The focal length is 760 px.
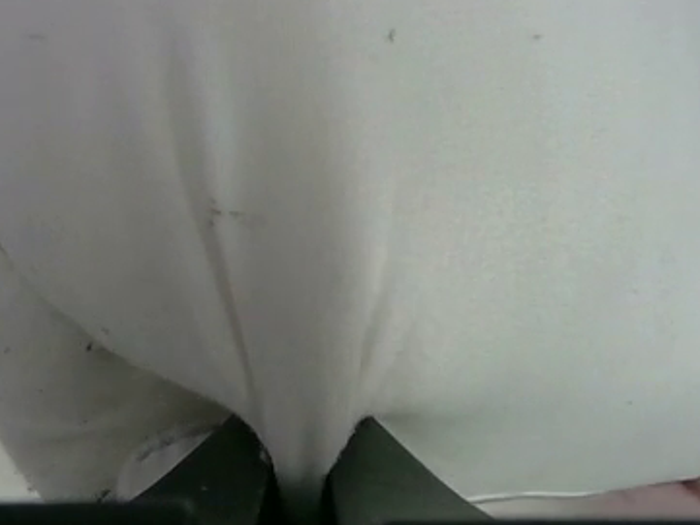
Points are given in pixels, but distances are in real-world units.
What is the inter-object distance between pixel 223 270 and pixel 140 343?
15 mm

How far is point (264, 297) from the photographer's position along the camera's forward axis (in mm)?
100

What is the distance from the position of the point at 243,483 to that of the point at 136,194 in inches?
1.63

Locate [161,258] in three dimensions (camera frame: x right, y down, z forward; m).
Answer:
(-0.025, 0.000, 0.099)

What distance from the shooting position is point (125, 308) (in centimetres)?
10.0

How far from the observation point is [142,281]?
0.326ft

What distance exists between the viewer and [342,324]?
10.3 cm

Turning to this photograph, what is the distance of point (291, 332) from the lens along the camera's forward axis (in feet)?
0.328

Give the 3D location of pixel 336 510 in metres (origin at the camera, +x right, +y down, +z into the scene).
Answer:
(-0.001, 0.025, 0.077)

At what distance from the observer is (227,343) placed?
97 millimetres

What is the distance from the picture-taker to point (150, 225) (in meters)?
0.100

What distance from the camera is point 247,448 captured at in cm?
9.6

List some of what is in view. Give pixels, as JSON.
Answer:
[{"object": "white fabric", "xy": [396, 140]}]
